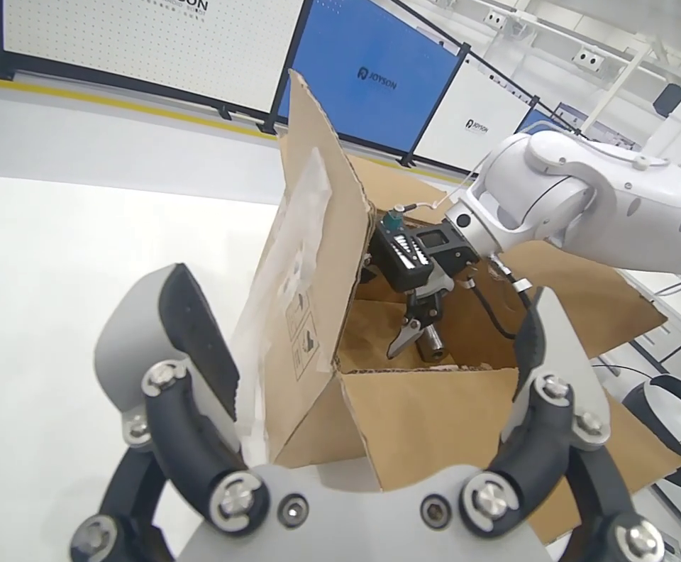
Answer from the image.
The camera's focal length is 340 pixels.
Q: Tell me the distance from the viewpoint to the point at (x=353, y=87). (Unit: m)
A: 2.640
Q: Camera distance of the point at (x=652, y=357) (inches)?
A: 89.7
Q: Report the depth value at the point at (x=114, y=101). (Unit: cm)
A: 194.7
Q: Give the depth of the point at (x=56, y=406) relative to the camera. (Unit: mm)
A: 286
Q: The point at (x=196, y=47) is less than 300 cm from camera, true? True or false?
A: true
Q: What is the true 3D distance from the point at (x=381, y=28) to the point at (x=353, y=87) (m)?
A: 0.452
